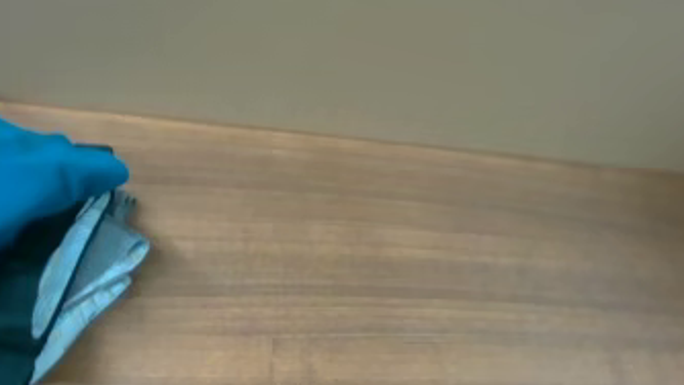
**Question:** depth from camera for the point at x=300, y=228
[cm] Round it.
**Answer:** Roughly 71 cm from the viewpoint.

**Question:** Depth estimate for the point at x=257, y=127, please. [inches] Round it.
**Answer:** About 31 in.

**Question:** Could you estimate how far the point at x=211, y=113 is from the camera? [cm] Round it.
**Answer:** Depth: 76 cm.

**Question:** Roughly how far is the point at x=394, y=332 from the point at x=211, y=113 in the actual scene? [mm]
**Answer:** roughly 323 mm

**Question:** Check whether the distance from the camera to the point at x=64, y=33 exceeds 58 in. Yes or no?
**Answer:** No

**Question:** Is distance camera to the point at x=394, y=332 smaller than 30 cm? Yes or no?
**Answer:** No

